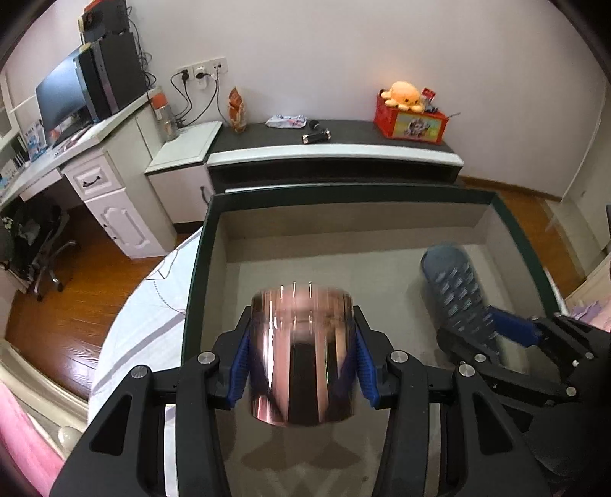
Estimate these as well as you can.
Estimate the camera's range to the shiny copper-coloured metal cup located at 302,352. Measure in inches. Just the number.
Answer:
3.2
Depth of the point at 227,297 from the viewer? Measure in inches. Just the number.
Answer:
6.9
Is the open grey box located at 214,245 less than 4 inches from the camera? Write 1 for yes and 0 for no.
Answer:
0
